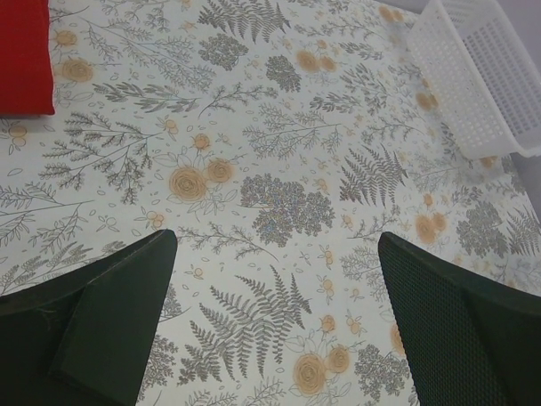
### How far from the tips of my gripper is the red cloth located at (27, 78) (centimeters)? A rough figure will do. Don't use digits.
twenty-eight centimetres

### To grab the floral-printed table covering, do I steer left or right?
left

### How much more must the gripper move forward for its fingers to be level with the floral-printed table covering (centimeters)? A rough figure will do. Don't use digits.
twenty-eight centimetres

